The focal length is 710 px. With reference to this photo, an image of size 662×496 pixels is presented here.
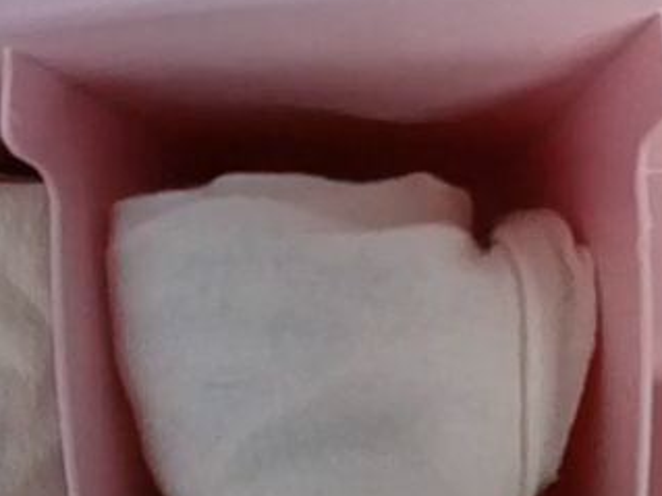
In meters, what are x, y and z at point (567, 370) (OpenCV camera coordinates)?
(0.026, 0.014, 0.075)

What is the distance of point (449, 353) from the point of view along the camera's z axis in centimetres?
7.1

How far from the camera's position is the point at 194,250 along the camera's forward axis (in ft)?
0.236

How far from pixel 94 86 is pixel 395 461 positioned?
0.050 m

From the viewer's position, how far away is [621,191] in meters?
0.070

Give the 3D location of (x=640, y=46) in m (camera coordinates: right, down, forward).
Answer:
(0.030, -0.019, 0.062)

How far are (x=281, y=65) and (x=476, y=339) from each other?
34mm

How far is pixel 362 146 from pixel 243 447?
48 millimetres

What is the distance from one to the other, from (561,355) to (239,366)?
0.035 m

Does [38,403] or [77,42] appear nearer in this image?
[77,42]

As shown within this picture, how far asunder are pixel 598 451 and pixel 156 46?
0.063 m

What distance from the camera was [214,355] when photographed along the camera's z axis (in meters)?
0.071

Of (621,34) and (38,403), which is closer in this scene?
(621,34)

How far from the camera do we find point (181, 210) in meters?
0.073

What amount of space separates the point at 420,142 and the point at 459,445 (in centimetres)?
4.6

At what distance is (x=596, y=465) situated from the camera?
7.5cm

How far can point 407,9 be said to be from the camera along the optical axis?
0.057 meters

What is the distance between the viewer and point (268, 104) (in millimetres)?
81

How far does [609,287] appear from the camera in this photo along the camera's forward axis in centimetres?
7.3

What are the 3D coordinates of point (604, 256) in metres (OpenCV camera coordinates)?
(0.030, 0.001, 0.074)
